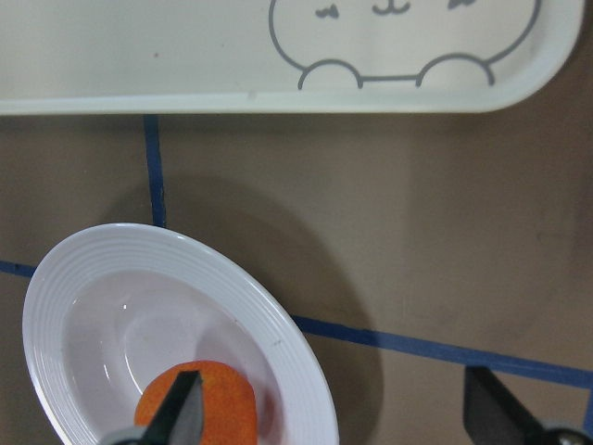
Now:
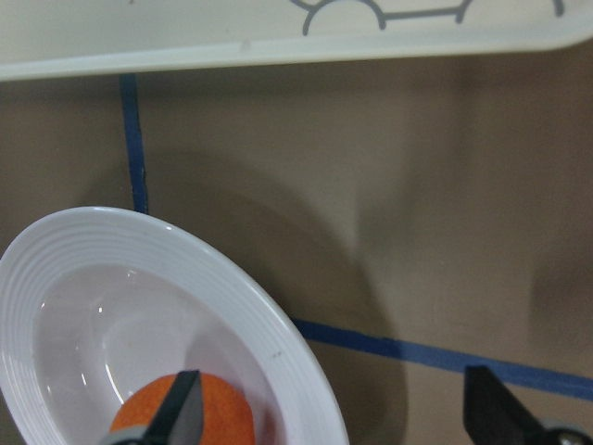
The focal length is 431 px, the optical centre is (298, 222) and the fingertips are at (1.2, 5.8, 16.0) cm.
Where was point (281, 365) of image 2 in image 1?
[280, 351]
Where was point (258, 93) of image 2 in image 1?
[260, 132]
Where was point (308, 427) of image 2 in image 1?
[302, 402]
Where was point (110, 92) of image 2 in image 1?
[134, 125]
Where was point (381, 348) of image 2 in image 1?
[361, 337]
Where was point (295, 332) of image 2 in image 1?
[292, 324]
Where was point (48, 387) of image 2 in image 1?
[74, 377]
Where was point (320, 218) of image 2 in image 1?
[311, 232]
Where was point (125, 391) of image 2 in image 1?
[142, 379]
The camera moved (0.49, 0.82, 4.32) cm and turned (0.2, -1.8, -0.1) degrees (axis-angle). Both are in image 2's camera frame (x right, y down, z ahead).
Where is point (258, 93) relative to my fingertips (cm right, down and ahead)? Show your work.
Match in image 1: (260, 132)
Lens distortion: small
Without the rotation = (260, 132) rotated by (-0.2, 1.8, 0.1) degrees = (274, 134)
Disparity in y = 134 - 93 = 41 px
Pixels from centre = 134 - 222 = -88 px
Depth = (focal length * move down - pixels from centre * move ahead) / disparity = (431 * 0.82 - (-88) * 4.32) / 41 = (353.42 - (-380.16)) / 41 = 733.58 / 41 = 17.9 cm
Right of the camera = (x - centre x) * depth / focal length = (258 - 298) * 17.9 / 431 = -1.7 cm
Down from the camera = (y - centre y) * depth / focal length = (93 - 222) * 17.9 / 431 = -5.4 cm
From the fingertips = (right, down, depth) - fingertips = (-1.7, -5.4, 17.9) - (1.2, 5.8, 16.0) = (-2.9, -11.2, 1.9) cm
Between the fingers? no
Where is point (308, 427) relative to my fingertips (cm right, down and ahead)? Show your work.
Match in image 1: (302, 402)
Lens distortion: small
Without the rotation = (302, 402) rotated by (-0.2, 1.8, 0.1) degrees = (315, 404)
Disparity in y = 404 - 427 = -23 px
Pixels from centre = 404 - 222 = 182 px
Depth = (focal length * move down - pixels from centre * move ahead) / disparity = (431 * 0.82 - 182 * 4.32) / (-23) = (353.42 - 786.24) / (-23) = -432.82 / (-23) = 18.8 cm
Right of the camera = (x - centre x) * depth / focal length = (308 - 298) * 18.8 / 431 = 0.4 cm
Down from the camera = (y - centre y) * depth / focal length = (427 - 222) * 18.8 / 431 = 8.9 cm
From the fingertips = (right, down, depth) - fingertips = (0.4, 8.9, 18.8) - (1.2, 5.8, 16.0) = (-0.8, 3.1, 2.8) cm
Between the fingers? no
